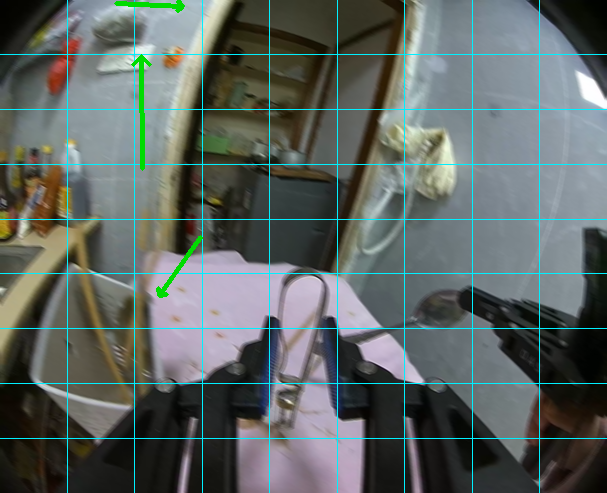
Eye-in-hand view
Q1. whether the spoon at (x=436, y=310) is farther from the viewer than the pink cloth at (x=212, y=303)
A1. no

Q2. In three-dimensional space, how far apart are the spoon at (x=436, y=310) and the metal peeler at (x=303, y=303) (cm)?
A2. 29.9 cm

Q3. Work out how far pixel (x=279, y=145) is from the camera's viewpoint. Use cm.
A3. 169.6 cm

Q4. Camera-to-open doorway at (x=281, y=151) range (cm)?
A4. 130.6 cm

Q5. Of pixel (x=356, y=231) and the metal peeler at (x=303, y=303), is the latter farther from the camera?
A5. no

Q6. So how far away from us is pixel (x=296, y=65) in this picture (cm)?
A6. 146.5 cm

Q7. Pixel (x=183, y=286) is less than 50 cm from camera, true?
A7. yes

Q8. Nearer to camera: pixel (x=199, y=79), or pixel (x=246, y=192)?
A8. pixel (x=199, y=79)

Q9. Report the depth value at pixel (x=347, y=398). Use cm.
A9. 6.8 cm

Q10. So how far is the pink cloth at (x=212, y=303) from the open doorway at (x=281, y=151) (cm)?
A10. 120.4 cm

